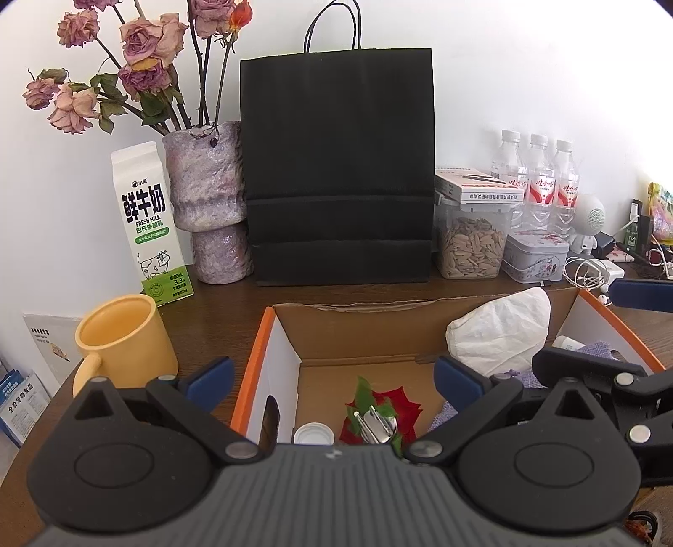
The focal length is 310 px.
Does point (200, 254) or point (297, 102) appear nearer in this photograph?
point (297, 102)

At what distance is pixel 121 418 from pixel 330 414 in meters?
0.210

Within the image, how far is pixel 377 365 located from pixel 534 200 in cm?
40.9

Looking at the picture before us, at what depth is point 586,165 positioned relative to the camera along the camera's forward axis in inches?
17.89

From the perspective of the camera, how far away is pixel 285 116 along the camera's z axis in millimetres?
365

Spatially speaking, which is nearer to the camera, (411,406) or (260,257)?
(411,406)

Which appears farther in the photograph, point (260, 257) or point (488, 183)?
point (260, 257)

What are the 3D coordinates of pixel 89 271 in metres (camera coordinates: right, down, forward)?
(-0.599, -0.024, 0.597)

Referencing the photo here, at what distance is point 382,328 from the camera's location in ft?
0.934

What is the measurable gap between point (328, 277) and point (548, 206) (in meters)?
0.411

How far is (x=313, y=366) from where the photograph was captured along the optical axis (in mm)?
300

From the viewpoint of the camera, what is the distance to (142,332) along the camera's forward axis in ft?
0.791

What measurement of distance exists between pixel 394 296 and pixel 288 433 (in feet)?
0.816

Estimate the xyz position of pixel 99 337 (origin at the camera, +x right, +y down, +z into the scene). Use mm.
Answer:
(-249, 59, 260)

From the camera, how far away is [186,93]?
1.379 ft

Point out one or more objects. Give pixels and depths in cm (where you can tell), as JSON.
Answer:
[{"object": "crumpled white paper wad", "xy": [500, 332], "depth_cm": 26.4}, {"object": "yellow mug", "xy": [126, 336]}, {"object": "black paper bag", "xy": [338, 168], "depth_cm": 39.2}, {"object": "open cardboard box", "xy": [290, 332], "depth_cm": 28.6}, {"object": "tin", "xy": [534, 256], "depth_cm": 40.8}, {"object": "seed jar", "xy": [471, 244], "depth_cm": 42.1}]

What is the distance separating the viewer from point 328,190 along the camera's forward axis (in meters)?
0.406

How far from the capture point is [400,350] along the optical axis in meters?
0.298
